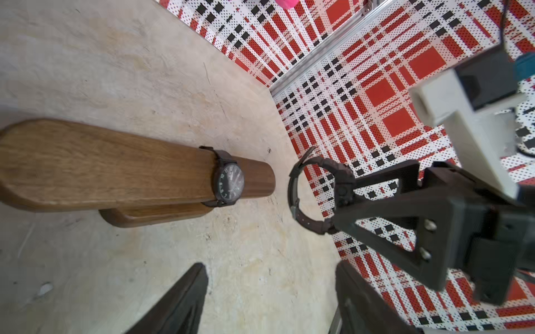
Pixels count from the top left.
If the black-strapped watch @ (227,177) were slid right in the camera's view with the gripper held still, would the two get closer?
yes
After giving the photo a quarter turn to the right, is the gripper below or above the black-strapped watch?
below
